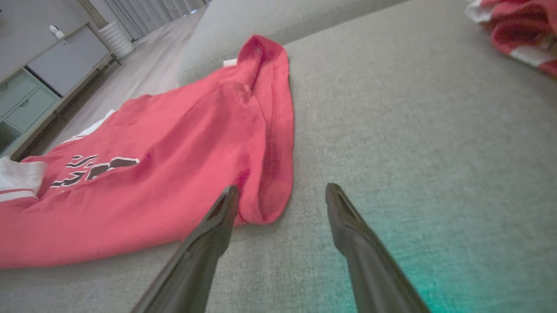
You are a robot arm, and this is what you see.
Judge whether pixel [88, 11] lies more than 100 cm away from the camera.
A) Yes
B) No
A
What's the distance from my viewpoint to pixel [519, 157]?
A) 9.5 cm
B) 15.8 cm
A
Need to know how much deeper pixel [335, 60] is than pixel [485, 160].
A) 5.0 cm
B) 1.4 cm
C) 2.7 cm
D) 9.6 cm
D
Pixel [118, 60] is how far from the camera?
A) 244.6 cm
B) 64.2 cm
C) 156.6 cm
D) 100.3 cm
A
